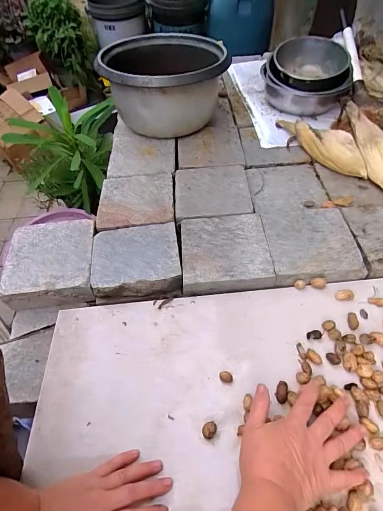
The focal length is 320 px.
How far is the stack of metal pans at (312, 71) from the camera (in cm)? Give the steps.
Edge pixels: (261, 74), (352, 74)
Physical size ≈ 23.9 cm
Apparent size = 352 − 261 = 91 px
Depth = focal length × physical size ÷ apparent size = 320 × 23.9 ÷ 91 = 84.0 cm
